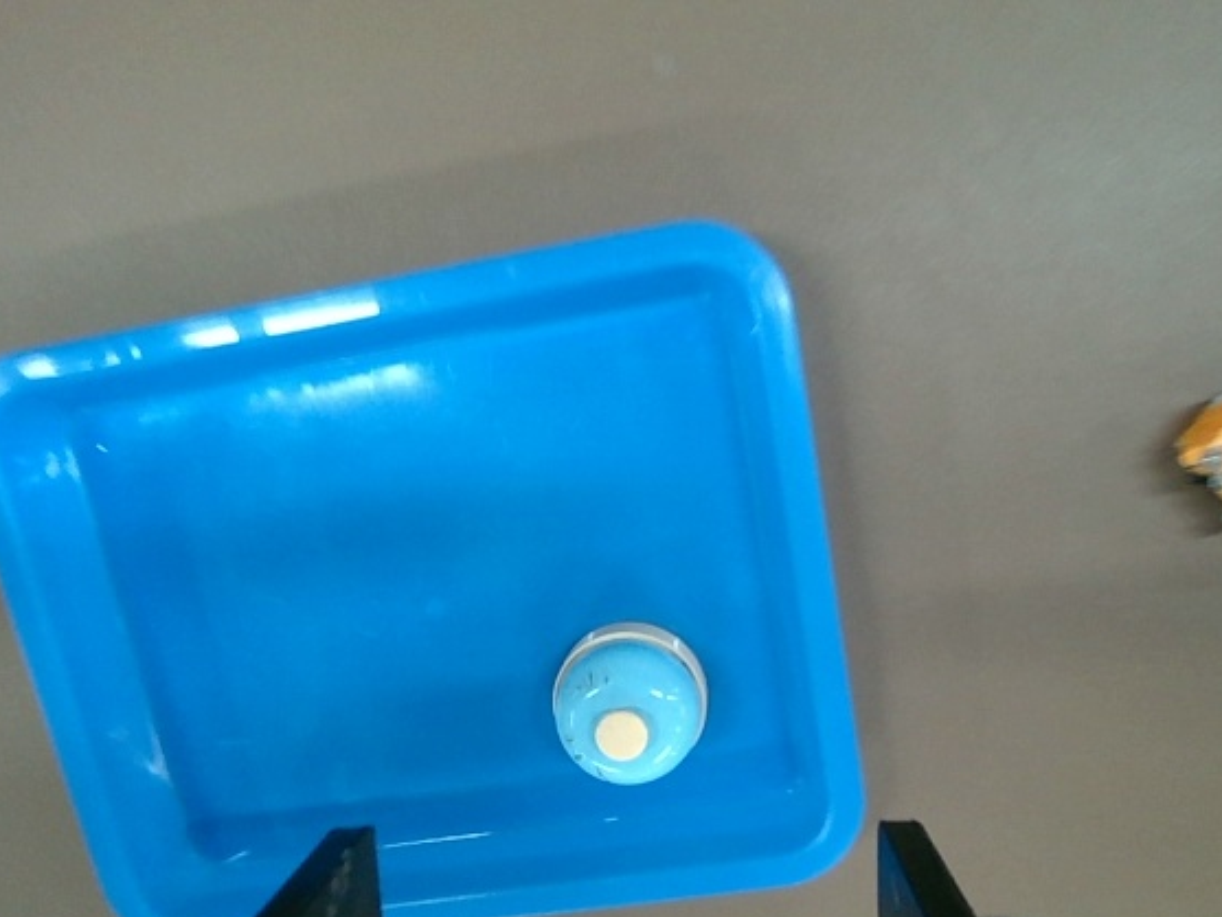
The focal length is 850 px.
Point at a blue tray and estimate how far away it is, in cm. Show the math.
Pixel: (240, 549)
Endpoints: (27, 659), (828, 541)
Size in pixels = sqrt((828 - 27)^2 + (659 - 541)^2) = 810 px
Real size ≈ 33.1 cm
Distance = focal length * real size / size in pixels = 850 * 33.1 / 810 = 34.7 cm
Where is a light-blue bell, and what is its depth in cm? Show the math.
Pixel: (628, 703)
Endpoints: (615, 624), (647, 781)
Size in pixels = sqrt((647 - 615)^2 + (781 - 624)^2) = 160 px
Real size ≈ 6.3 cm
Distance = focal length * real size / size in pixels = 850 * 6.3 / 160 = 33.5 cm
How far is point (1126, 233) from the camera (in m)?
0.318
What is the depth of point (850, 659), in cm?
35.7
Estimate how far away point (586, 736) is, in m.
0.326
